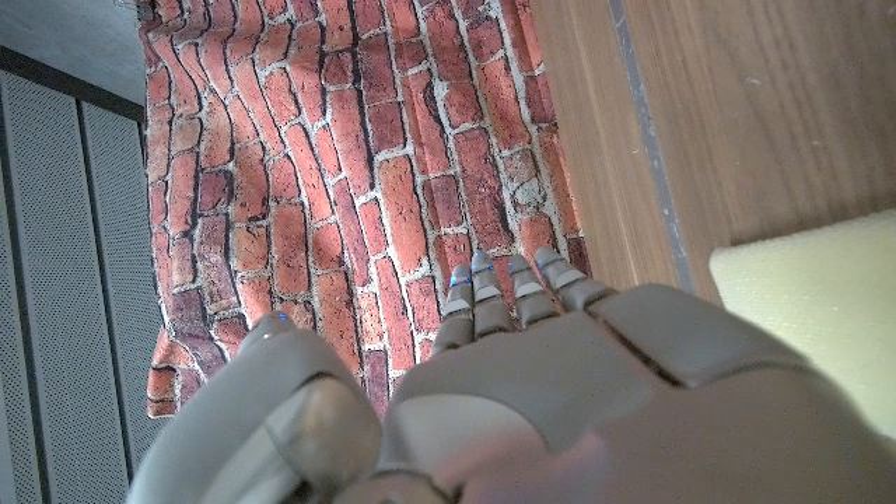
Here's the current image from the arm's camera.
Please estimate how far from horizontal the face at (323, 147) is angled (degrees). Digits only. 62
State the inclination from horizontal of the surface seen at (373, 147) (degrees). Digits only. 83
